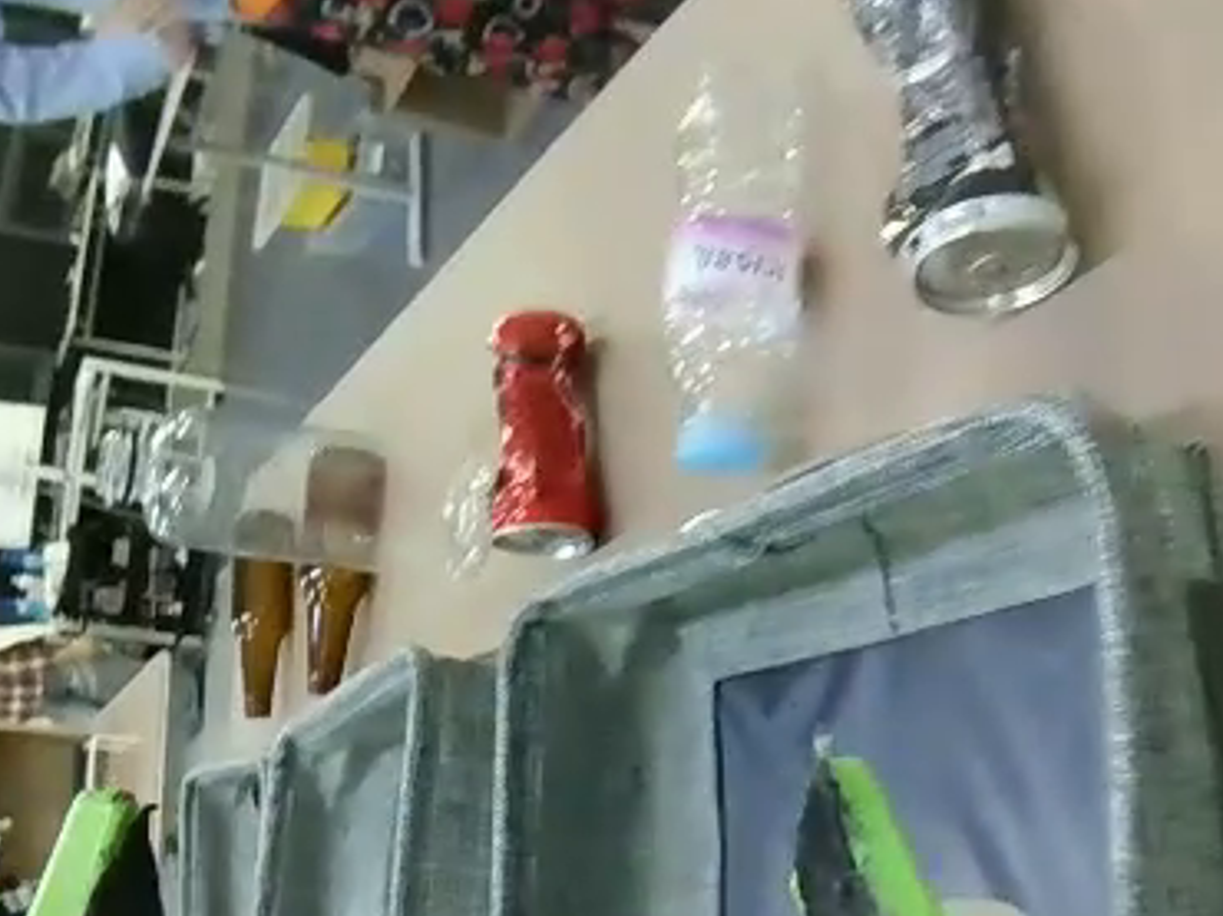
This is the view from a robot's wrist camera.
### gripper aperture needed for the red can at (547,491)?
5cm

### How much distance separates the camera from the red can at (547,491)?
58cm

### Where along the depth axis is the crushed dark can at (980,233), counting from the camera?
32cm

